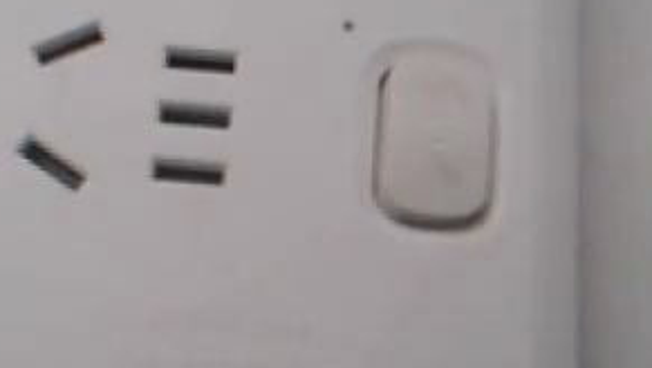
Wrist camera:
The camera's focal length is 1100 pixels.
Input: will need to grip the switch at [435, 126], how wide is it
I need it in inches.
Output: 0.5
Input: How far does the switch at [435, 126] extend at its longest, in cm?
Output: 1.9
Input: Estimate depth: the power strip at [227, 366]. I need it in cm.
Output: 10.5
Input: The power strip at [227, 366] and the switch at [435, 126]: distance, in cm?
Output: 3.3
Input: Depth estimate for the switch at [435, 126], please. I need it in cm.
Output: 11.3
